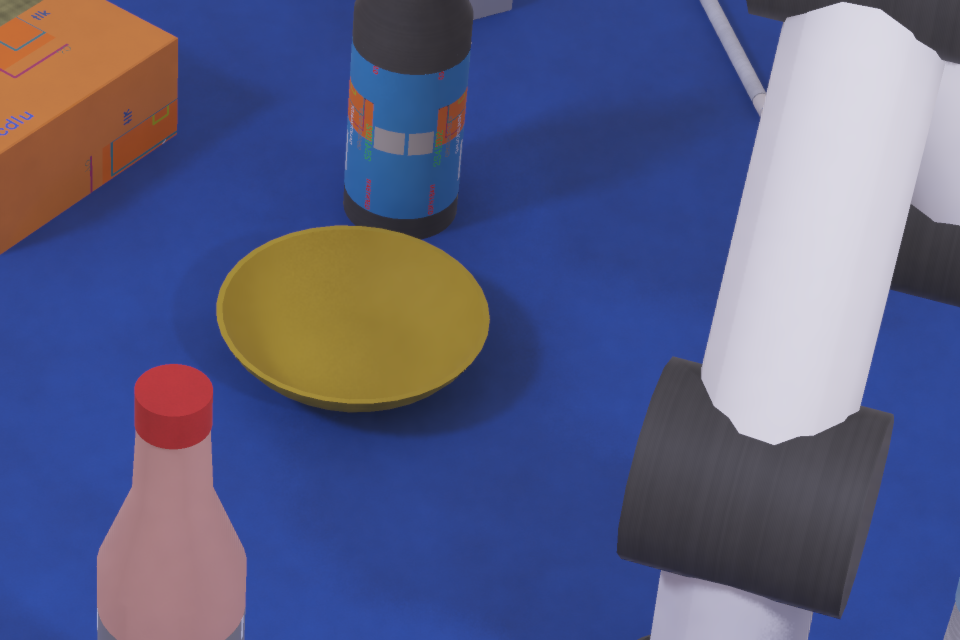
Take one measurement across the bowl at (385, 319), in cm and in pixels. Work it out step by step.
Actual span ≈ 13.4 cm
Opposite edges: (217, 319), (489, 319)
Span in pixels = 489 - 217 = 272 px
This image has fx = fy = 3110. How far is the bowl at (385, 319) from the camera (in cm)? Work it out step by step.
Distance from the camera = focal length * actual span / span in pixels = 3110 * 13.4 / 272 = 153.2 cm
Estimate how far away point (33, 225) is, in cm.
161.1
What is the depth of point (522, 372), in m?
1.559
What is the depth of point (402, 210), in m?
1.617
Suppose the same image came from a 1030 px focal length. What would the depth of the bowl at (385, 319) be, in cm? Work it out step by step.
Distance from the camera = focal length * actual span / span in pixels = 1030 * 13.4 / 272 = 50.7 cm
